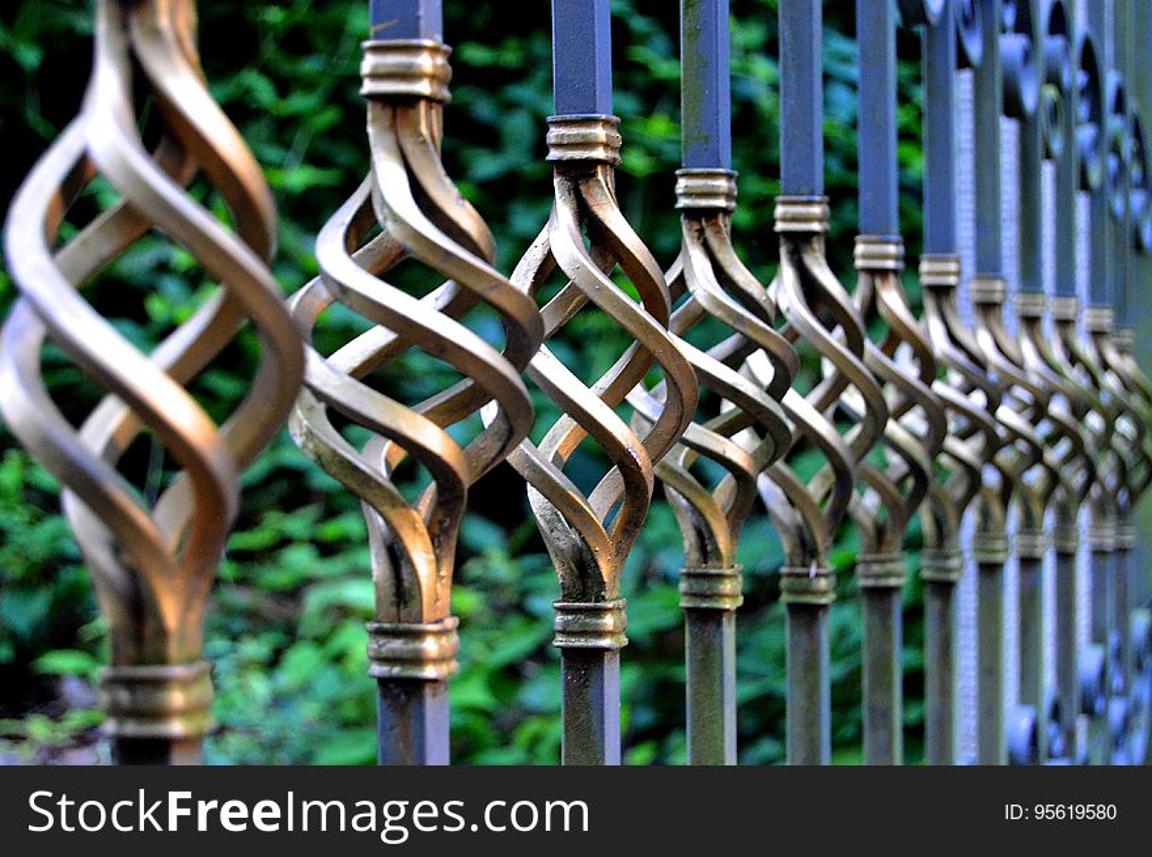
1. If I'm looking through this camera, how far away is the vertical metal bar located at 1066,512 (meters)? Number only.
1.391
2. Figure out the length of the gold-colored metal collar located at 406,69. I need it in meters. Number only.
0.028
